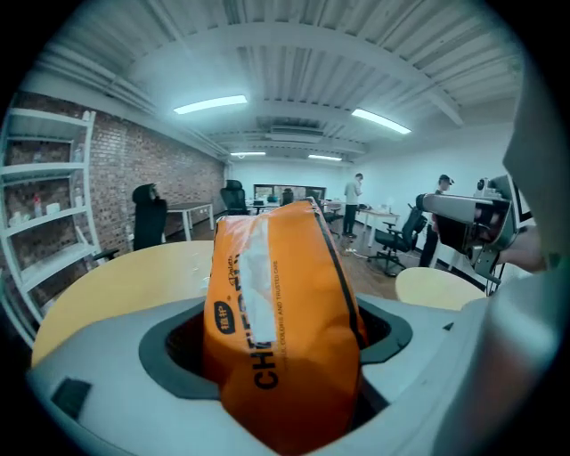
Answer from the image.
- Give me the range from the camera to pixel (251, 115). Measure in m.
- About 2.32 meters.
- How long would a straight line from pixel (254, 157) to pixel (251, 115) be, in m?
- About 2.85 meters.
- Determine whether pixel (247, 131) is positioned at a distance of less than 1.9 meters from the camera. Answer yes or no.
- No.
- distance camera pixel (189, 284)
Measure in m.
- About 0.37 meters.
- At what distance from the camera does pixel (254, 157) appear, in m?
- About 5.07 meters.
